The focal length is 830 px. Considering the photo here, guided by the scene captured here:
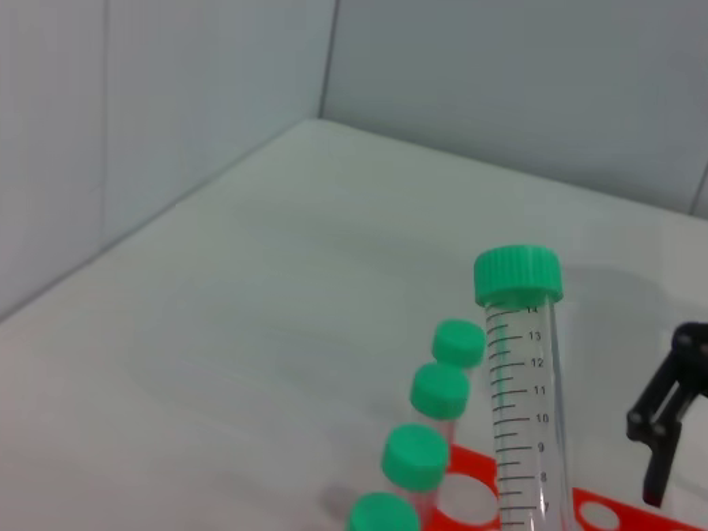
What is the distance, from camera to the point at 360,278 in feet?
1.955

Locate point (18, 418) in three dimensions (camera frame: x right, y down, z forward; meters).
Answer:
(-0.168, 0.077, 0.417)

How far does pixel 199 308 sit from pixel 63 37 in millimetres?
180

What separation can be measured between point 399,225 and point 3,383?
345 millimetres

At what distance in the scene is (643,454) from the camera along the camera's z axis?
0.477 metres

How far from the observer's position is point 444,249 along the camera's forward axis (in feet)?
2.157

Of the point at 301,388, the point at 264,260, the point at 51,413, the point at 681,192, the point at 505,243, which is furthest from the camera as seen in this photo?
the point at 681,192

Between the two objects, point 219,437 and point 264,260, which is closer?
point 219,437

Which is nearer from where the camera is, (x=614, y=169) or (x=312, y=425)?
(x=312, y=425)

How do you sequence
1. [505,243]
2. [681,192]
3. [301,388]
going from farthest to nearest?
1. [681,192]
2. [505,243]
3. [301,388]

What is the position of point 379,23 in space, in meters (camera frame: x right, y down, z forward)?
(0.025, -0.243, 0.831)

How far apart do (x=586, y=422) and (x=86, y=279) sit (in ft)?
1.056

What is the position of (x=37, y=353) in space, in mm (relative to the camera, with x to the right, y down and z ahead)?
(-176, 49, 463)

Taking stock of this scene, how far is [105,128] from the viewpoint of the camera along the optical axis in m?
0.521

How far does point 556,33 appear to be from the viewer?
2.568 ft

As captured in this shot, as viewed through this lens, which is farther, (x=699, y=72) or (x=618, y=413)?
(x=699, y=72)

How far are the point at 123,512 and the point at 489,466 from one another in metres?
0.165

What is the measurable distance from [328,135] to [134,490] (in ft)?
1.690

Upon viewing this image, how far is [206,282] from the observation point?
0.557m

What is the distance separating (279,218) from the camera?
65.6 centimetres

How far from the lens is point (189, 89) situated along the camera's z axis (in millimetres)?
609

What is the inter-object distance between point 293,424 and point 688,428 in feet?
0.789

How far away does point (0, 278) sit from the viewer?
471 millimetres
